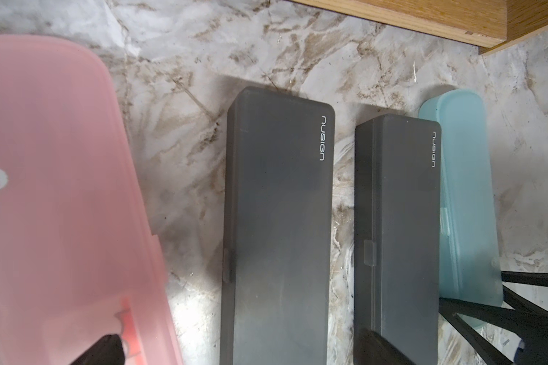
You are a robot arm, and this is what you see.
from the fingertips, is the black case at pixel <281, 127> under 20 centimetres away Yes
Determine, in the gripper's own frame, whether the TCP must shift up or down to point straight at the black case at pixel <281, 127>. up
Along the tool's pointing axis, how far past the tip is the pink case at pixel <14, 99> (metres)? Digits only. 0.051
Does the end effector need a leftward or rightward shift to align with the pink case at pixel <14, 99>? left
